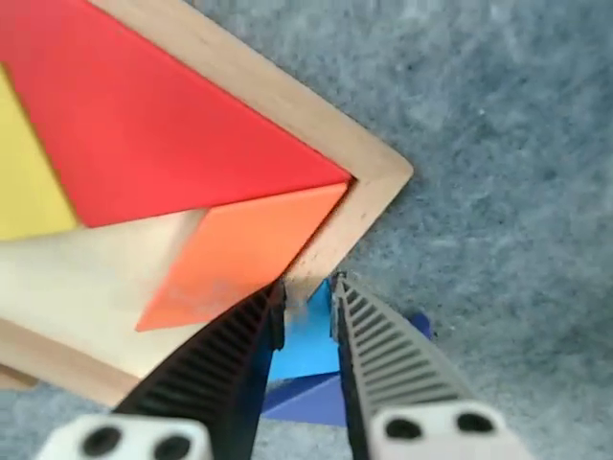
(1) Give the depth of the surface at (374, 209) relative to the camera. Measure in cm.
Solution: 11.1 cm
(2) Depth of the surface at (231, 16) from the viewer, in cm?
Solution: 9.9 cm
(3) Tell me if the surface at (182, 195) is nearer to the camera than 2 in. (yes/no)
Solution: No
